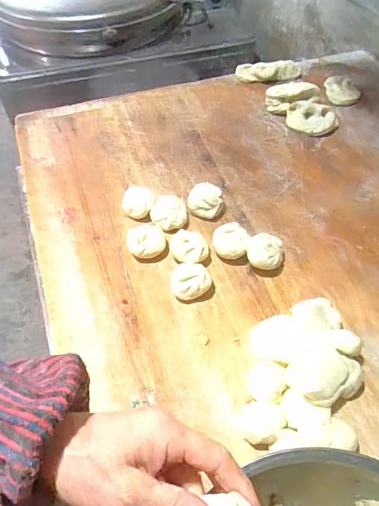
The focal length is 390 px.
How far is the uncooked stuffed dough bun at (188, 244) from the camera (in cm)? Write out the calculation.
Edge pixels: (168, 247), (208, 247)
Real span ~ 5.5 cm
Span in the image = 208 - 168 = 40 px
Distance from the camera = focal length * real span / span in the image = 390 * 5.5 / 40 = 53.6 cm
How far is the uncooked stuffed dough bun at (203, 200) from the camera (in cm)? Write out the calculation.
Edge pixels: (205, 182), (205, 219)
Real span ~ 5.6 cm
Span in the image = 219 - 182 = 37 px
Distance from the camera = focal length * real span / span in the image = 390 * 5.6 / 37 = 59.0 cm
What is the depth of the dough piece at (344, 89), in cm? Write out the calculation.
Edge pixels: (325, 92), (360, 93)
Real span ~ 7.0 cm
Span in the image = sqrt((360 - 325)**2 + (93 - 92)**2) = 35 px
Distance from the camera = focal length * real span / span in the image = 390 * 7.0 / 35 = 78.0 cm
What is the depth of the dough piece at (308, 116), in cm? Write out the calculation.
Edge pixels: (286, 112), (338, 126)
Real span ~ 9.7 cm
Span in the image = sqrt((338 - 286)**2 + (126 - 112)**2) = 54 px
Distance from the camera = focal length * real span / span in the image = 390 * 9.7 / 54 = 70.1 cm
